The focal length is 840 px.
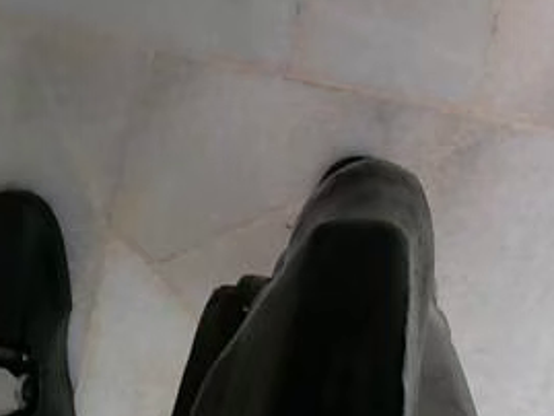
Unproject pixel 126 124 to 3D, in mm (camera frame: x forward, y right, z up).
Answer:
(647, -111, 64)

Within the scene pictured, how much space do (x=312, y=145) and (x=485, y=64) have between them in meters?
0.14

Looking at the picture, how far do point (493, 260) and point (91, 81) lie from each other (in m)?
0.33

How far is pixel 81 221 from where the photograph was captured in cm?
66.3

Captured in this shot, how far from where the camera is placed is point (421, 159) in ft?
2.03

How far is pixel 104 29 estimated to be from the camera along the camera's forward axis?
25.17 inches

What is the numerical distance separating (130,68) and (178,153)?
2.86 inches

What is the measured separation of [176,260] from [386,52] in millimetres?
223

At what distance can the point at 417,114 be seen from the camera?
2.021 feet

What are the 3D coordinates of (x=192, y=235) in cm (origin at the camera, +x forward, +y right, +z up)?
(65.2, -6.2, -1.9)

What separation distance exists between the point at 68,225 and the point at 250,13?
21.1 centimetres

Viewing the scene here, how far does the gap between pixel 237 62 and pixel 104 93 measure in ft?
0.34

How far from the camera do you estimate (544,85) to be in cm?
60.1

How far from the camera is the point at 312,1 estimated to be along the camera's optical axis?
2.016ft

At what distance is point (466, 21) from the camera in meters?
0.60

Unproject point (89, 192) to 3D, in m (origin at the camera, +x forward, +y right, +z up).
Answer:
(0.659, -0.139, 0.014)

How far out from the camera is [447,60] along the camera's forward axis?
0.61 meters

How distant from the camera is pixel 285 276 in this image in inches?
3.06
